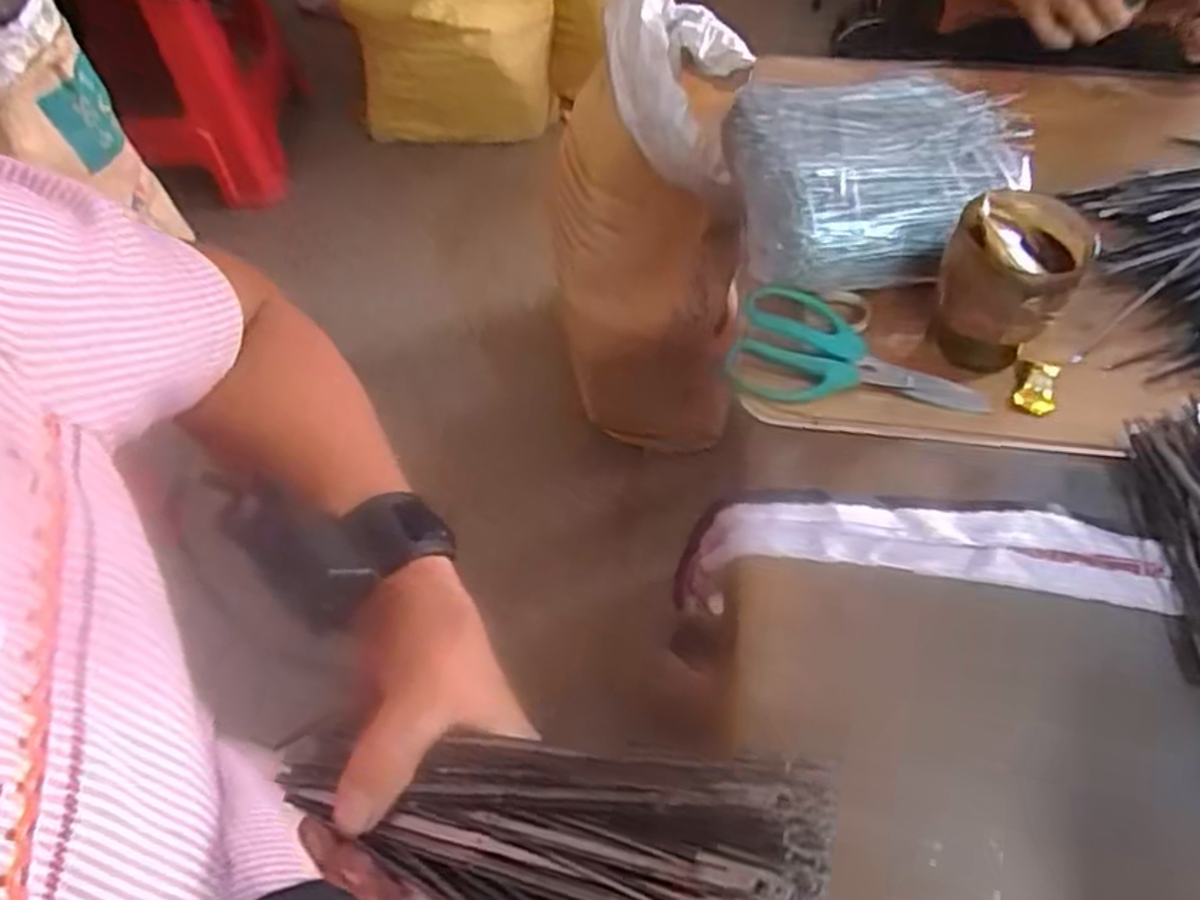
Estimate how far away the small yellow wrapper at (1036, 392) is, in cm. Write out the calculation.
Endpoints: (1039, 362), (1031, 415)
Actual size ≈ 4.0 cm
Size in pixels = √((1039 - 1031)² + (415 - 362)²) = 54 px
Focal length ≈ 860 px
Distance = focal length · actual size / size in pixels = 860 · 4.0 / 54 = 63.7 cm
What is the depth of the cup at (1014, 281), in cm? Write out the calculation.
Endpoints: (1050, 196), (954, 364)
Actual size ≈ 14.0 cm
Size in pixels = √((1050 - 954)² + (364 - 196)²) = 193 px
Distance = focal length · actual size / size in pixels = 860 · 14.0 / 193 = 62.4 cm
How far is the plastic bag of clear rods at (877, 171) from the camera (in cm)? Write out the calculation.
Endpoints: (723, 151), (1033, 151)
Actual size ≈ 25.3 cm
Size in pixels = 1033 - 723 = 310 px
Distance = focal length · actual size / size in pixels = 860 · 25.3 / 310 = 70.2 cm
